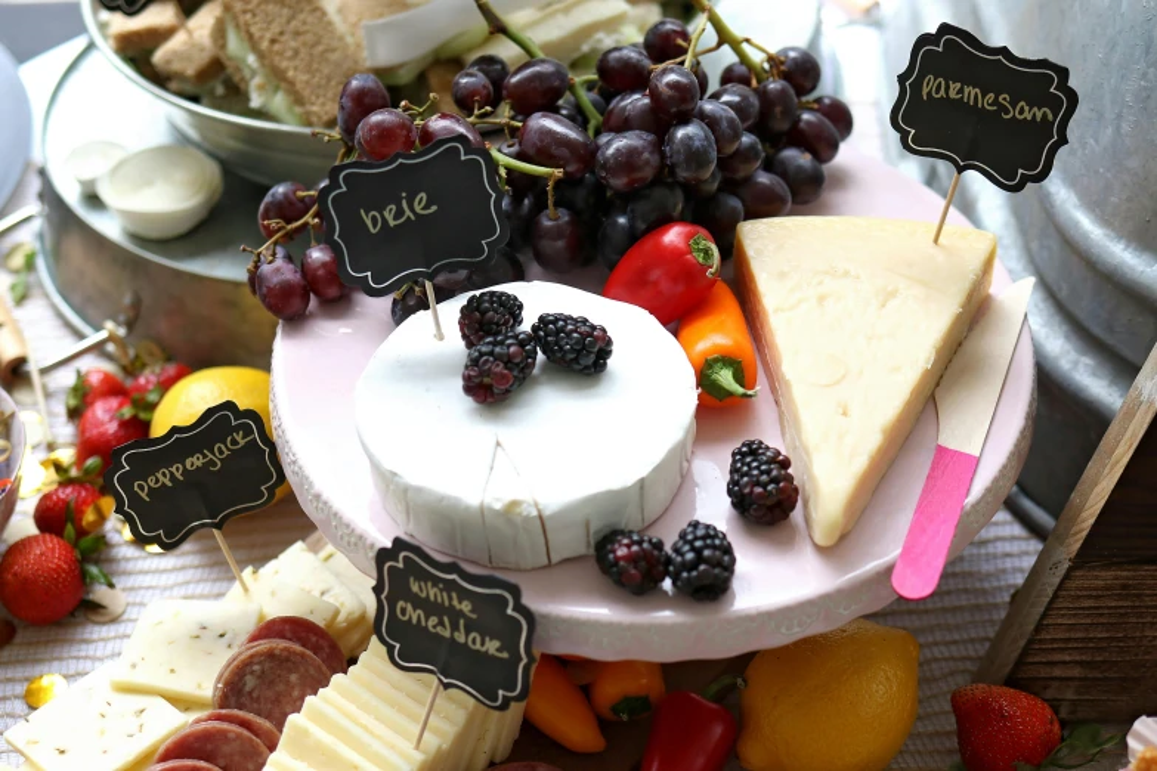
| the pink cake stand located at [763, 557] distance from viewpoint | 0.610 metres |
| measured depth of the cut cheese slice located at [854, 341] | 0.655 metres |
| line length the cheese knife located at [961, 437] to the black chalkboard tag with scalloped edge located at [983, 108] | 0.128 metres |
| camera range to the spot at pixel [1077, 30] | 0.716 metres |
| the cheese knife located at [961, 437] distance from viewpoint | 0.645 metres |
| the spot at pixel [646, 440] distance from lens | 0.605 metres |
